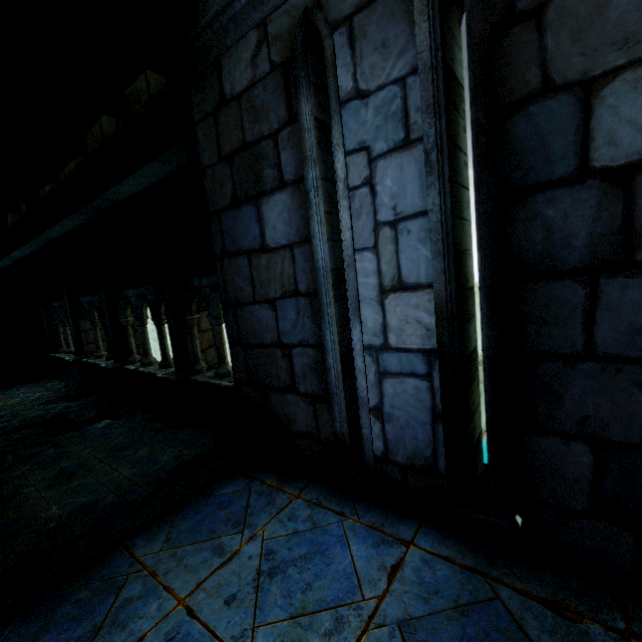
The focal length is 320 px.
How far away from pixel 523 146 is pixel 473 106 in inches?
15.0

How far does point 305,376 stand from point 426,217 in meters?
1.68

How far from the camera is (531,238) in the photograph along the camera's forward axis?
1757 mm

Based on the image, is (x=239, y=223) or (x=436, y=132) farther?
(x=239, y=223)

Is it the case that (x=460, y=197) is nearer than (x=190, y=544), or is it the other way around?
(x=460, y=197)

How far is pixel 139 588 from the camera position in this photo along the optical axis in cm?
205

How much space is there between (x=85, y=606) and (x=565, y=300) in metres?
3.32

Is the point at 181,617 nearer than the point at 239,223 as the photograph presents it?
Yes

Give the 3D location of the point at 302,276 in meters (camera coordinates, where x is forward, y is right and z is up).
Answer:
(2.75, -0.16, 0.38)

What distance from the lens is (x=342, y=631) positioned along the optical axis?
5.47ft

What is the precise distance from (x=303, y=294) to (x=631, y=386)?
2.15m

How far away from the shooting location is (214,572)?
2.10 m

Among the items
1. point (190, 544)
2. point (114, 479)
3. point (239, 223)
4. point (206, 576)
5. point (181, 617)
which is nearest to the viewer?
point (181, 617)

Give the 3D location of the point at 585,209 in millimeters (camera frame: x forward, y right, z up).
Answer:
(1606, 1323, 560)

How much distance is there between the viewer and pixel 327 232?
8.50ft

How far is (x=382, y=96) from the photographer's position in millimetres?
2111

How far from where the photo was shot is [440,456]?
228cm

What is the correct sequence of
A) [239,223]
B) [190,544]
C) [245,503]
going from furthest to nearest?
1. [239,223]
2. [245,503]
3. [190,544]

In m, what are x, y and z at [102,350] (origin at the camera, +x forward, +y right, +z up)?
(10.74, -7.30, -0.99)

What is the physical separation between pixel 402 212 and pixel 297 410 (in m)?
2.00

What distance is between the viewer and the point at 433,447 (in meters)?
2.30

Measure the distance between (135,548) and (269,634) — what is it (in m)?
1.30

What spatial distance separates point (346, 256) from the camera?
2449 mm
